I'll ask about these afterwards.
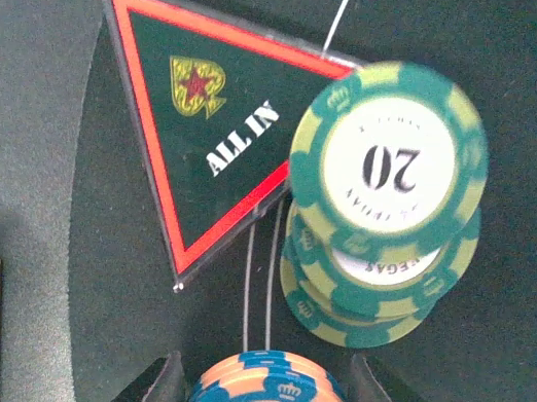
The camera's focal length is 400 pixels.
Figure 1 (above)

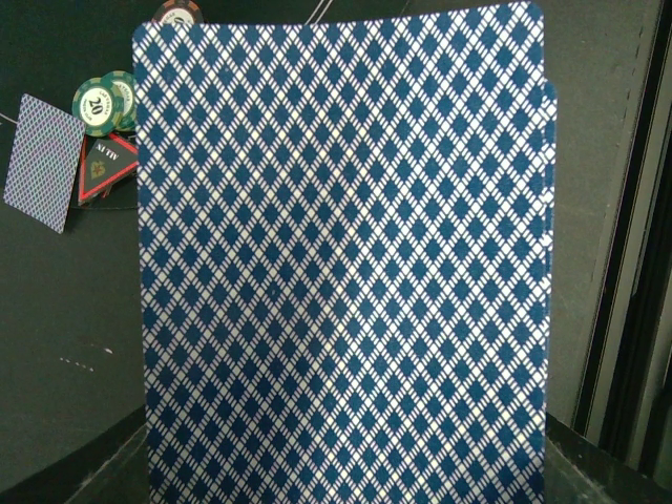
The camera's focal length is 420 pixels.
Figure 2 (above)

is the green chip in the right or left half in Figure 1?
right
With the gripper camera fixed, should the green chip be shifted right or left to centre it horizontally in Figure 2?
right
